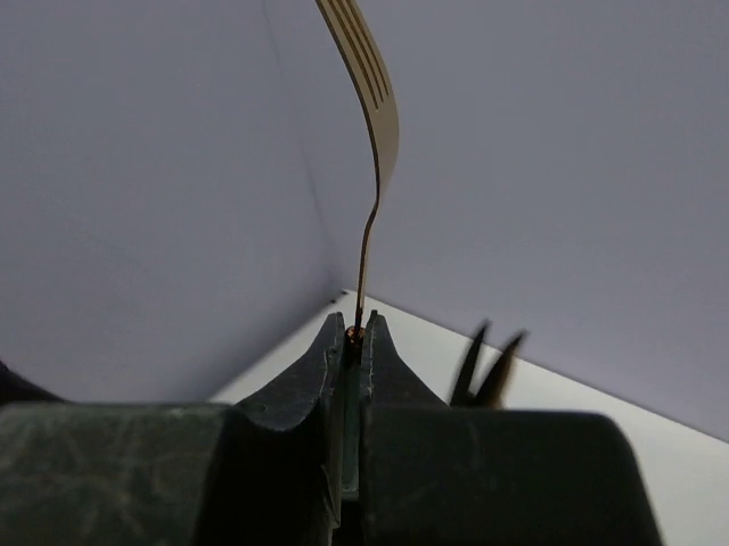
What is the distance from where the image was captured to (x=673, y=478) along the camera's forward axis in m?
0.46

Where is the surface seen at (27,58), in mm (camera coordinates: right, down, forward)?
(-354, -217, 453)

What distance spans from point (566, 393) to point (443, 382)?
15.7cm

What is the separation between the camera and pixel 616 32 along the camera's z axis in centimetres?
36.7

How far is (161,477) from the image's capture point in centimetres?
3.1

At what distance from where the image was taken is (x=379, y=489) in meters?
0.03

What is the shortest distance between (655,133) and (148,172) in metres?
0.57

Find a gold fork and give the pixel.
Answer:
[368, 80]

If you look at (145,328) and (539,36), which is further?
(145,328)

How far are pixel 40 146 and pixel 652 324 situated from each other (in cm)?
69.1

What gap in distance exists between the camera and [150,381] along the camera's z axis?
25.42 inches

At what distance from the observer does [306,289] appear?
84.1 cm

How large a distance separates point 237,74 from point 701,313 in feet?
2.09

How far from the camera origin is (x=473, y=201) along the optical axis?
0.55m

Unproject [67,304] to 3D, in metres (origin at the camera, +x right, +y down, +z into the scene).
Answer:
(-0.373, 0.041, 0.539)

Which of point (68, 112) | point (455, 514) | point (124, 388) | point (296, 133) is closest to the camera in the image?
point (455, 514)

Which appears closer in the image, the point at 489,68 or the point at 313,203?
the point at 489,68

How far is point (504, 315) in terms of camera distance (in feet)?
2.04
